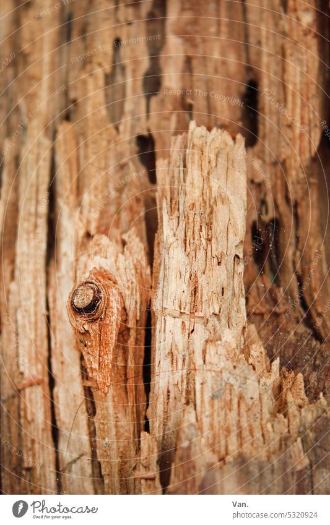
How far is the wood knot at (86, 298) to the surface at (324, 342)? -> 10.7 cm.
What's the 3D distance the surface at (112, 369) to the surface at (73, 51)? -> 14.2 cm.
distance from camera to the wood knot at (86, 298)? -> 24.8 cm.
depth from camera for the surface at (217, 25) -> 26.2 cm.
